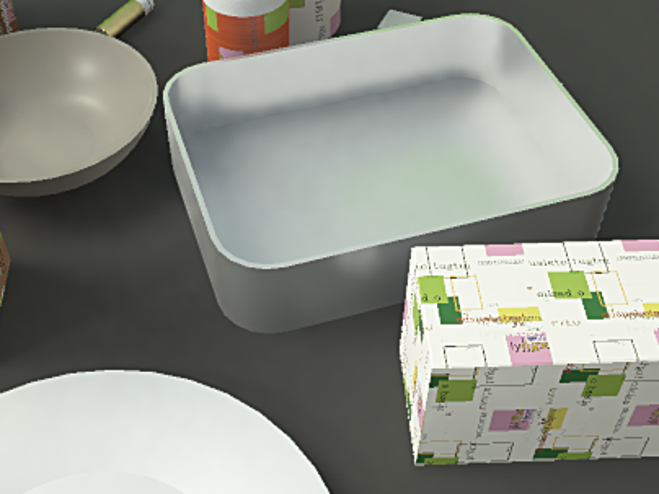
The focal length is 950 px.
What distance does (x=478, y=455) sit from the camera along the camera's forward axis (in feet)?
1.40

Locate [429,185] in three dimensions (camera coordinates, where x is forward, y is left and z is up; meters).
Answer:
(0.551, -0.058, 0.036)

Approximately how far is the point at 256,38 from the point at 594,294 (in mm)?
266

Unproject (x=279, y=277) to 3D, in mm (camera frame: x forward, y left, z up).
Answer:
(450, 24, -15)

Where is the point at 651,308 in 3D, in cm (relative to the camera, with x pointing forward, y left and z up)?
(39.6, -13.2, -2.6)

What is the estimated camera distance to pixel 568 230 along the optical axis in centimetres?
49.7

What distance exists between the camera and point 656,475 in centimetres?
43.0

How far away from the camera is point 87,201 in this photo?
0.54 m

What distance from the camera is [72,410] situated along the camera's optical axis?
43.1 centimetres

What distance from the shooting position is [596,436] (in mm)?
419

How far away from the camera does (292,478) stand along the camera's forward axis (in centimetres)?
40.8

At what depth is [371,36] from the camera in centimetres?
57.3

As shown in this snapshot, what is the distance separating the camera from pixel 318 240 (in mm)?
520
